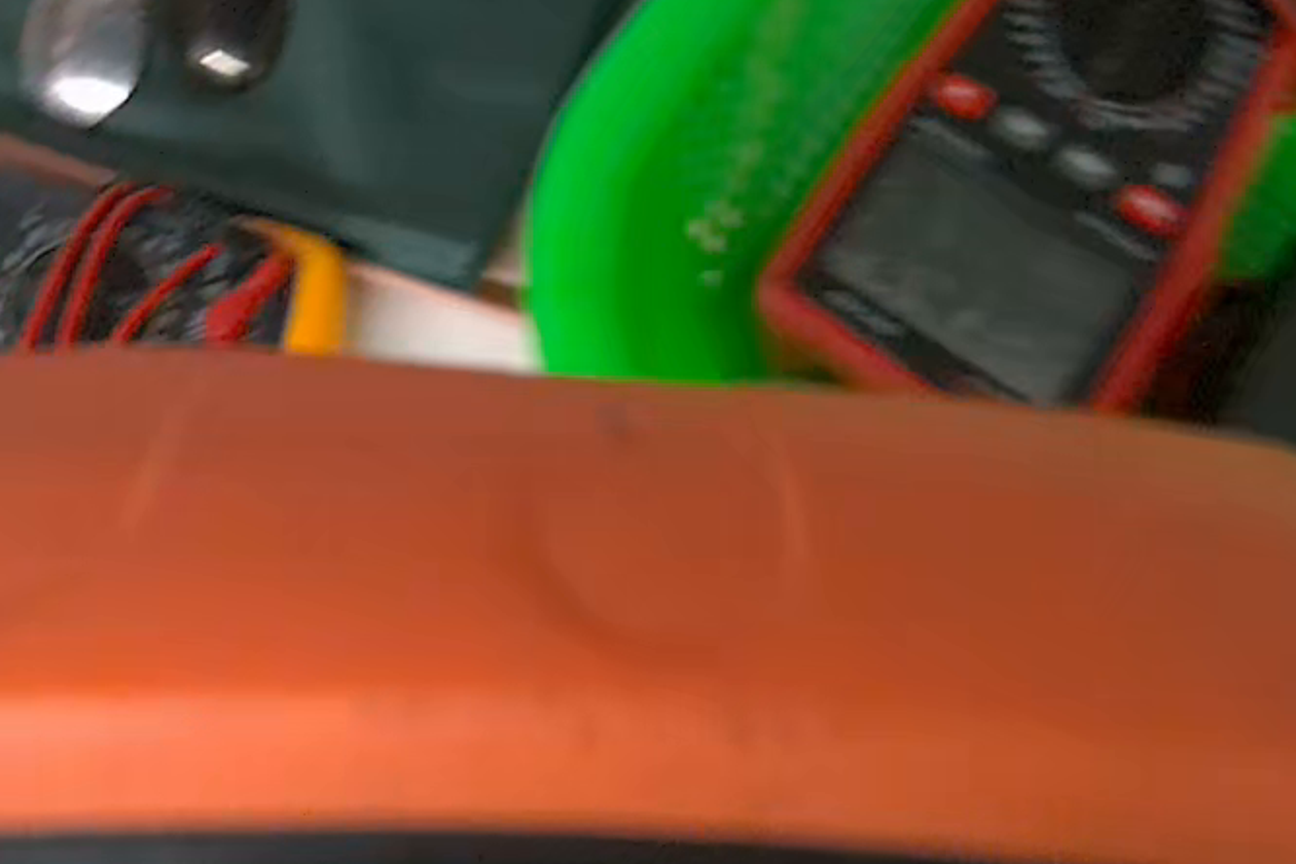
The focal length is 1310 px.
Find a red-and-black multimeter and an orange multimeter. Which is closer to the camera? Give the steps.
Red-and-black multimeter: at (1007, 232), depth ≈ 28.7 cm
Orange multimeter: at (475, 736), depth ≈ 4.6 cm
Depths: 4.6 < 28.7
Answer: orange multimeter
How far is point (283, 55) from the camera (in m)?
0.376
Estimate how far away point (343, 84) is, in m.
0.370
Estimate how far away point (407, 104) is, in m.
0.366
